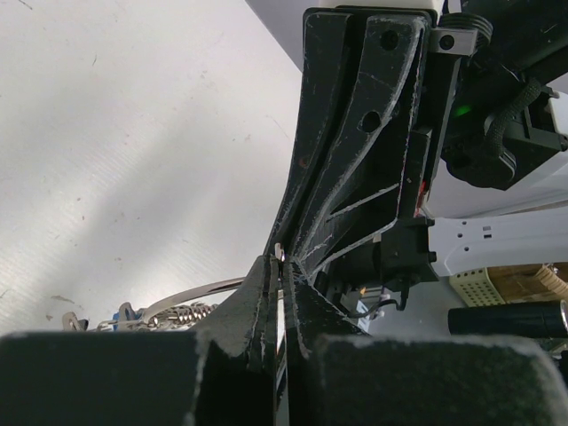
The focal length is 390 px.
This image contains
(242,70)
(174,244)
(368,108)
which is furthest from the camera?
(242,70)

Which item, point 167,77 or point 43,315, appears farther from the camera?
point 167,77

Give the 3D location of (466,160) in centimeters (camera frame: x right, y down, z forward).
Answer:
(12.3, -3.5, 25.8)

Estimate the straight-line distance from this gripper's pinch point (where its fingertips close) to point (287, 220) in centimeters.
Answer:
2.4

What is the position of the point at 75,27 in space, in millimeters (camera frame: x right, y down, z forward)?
(-203, -181, 374)

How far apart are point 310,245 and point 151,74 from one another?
13.38 inches

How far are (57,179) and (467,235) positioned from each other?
0.450 m

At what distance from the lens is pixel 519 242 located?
1.420ft

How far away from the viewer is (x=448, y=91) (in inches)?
6.76

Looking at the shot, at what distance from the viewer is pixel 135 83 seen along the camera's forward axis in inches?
16.04

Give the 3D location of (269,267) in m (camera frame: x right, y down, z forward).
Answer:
(-0.005, 0.018, 0.124)

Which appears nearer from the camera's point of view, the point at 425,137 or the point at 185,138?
the point at 425,137

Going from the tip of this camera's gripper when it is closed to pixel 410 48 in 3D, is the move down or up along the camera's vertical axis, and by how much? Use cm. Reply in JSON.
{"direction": "up", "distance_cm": 8.4}

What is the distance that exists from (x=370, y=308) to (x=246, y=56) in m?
0.402

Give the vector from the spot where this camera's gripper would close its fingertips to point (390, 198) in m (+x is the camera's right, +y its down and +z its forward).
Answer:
(0.055, -0.027, 0.045)

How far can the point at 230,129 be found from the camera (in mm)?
490

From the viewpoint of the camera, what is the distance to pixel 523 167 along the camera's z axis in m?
0.260

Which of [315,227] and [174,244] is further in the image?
[174,244]

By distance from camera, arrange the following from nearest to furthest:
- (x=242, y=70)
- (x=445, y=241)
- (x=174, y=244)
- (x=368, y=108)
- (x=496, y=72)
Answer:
(x=368, y=108) < (x=496, y=72) < (x=174, y=244) < (x=445, y=241) < (x=242, y=70)

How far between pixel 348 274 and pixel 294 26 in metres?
0.389

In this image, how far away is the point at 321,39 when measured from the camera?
162mm

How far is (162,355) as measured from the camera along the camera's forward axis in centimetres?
3.2

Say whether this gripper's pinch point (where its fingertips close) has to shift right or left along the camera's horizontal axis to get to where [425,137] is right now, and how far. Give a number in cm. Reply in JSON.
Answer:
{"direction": "right", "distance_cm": 6.6}

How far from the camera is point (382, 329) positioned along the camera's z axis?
0.624 meters

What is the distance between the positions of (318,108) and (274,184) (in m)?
0.357

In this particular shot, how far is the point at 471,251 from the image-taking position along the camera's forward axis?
46.6 cm

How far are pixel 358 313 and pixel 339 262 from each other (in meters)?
0.080
